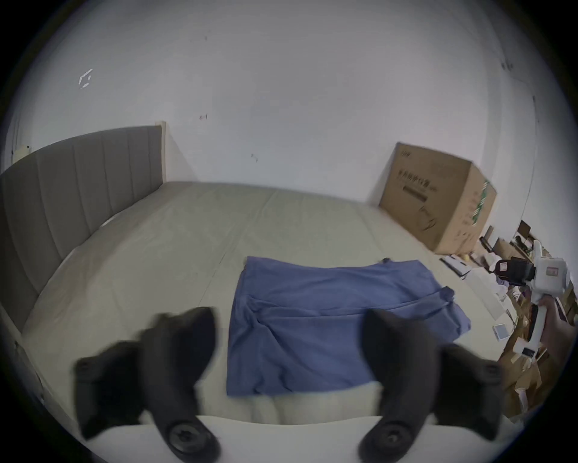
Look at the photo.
What depth does the camera see the point at column 421, row 125 at?
(A) 1544 mm (B) 5018 mm (C) 2784 mm (D) 857 mm
D
Find the real distance, not the image one, between the point at column 322, row 306 and the point at column 421, row 125.
(A) 1422 mm (B) 1995 mm (C) 1013 mm
A
The point at column 349, row 138 — depth?
(A) 914 mm (B) 462 mm (C) 1806 mm (D) 3569 mm
A
Which sits further from the lens, the point at column 233, row 193 or the point at column 322, row 306?
(A) the point at column 233, row 193 (B) the point at column 322, row 306
A
What's the distance between the point at column 349, row 138 and the point at column 202, row 187?
(A) 918 mm (B) 424 mm
A
